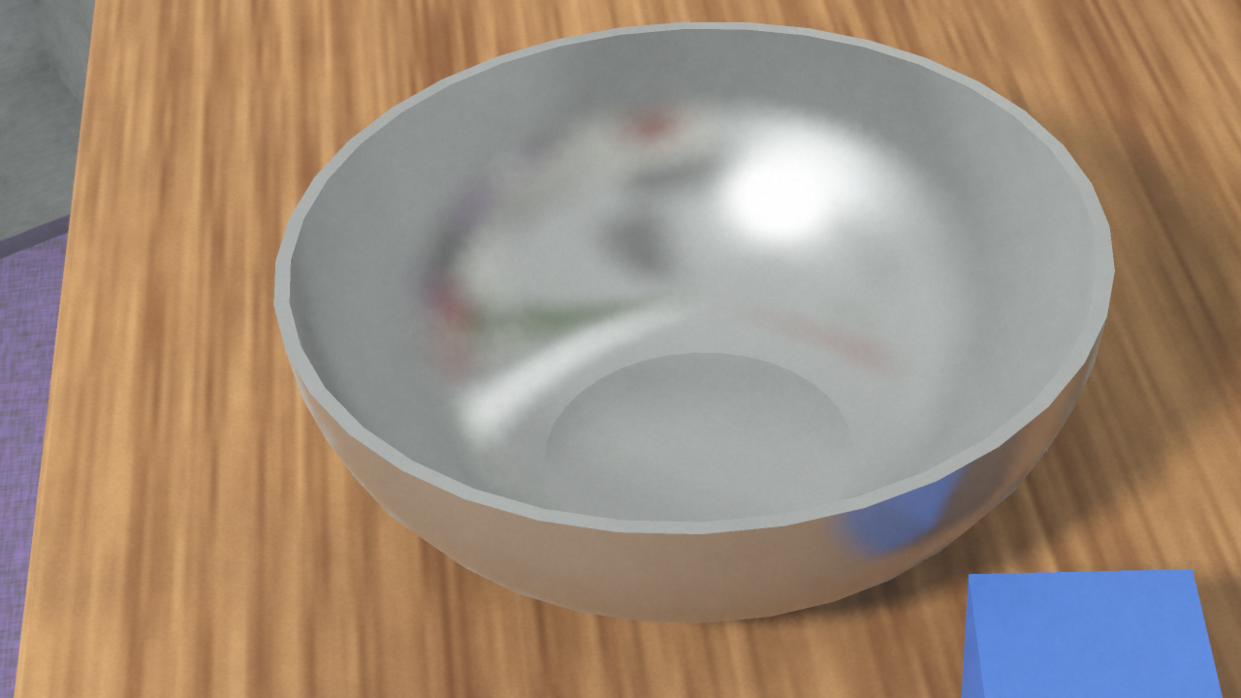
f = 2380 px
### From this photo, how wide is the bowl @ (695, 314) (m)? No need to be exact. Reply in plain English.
Looks like 0.16 m.

